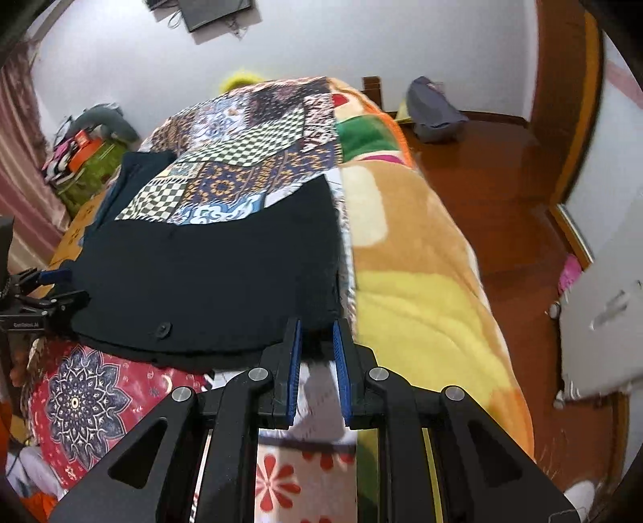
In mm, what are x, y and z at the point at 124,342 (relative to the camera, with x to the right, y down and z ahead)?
(-169, 67, 167)

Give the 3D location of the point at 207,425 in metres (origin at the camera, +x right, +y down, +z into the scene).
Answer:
(-0.034, 0.050, 0.062)

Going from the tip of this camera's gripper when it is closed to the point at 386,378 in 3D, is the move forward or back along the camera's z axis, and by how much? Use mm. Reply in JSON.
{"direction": "back", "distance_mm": 54}

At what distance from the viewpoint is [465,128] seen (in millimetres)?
1253

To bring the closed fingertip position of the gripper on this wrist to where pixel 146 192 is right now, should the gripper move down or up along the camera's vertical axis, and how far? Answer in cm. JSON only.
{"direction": "up", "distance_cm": 18.7}

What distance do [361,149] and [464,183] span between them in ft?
3.035

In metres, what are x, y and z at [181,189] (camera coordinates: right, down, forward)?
(-0.250, -0.145, 0.402)

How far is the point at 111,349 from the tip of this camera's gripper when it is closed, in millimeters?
201

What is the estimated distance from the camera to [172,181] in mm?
413

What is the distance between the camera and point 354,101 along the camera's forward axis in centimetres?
44.1

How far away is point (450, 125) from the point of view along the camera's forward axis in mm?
1033

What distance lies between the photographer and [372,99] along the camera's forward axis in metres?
0.777

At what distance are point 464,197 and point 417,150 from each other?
16.61 inches

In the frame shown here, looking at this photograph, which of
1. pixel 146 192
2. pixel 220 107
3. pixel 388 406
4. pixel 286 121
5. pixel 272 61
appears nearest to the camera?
pixel 388 406

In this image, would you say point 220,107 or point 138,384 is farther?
point 220,107

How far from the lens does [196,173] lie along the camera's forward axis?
0.424 meters

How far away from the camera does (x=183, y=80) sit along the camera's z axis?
3.502ft

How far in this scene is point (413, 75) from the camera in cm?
113.5

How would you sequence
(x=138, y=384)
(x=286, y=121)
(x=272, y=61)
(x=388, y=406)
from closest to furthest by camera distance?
(x=388, y=406)
(x=138, y=384)
(x=286, y=121)
(x=272, y=61)

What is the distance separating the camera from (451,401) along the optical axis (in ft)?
0.199

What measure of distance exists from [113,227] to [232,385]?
1.213 feet

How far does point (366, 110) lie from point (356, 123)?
6.7 cm

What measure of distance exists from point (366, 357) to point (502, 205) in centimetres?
117.5

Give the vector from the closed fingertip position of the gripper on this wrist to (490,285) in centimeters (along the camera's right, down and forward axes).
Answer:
(59.3, 2.3, 55.6)

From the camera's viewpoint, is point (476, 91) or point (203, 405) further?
point (476, 91)

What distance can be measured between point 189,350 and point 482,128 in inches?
76.85

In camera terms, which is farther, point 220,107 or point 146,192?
point 220,107
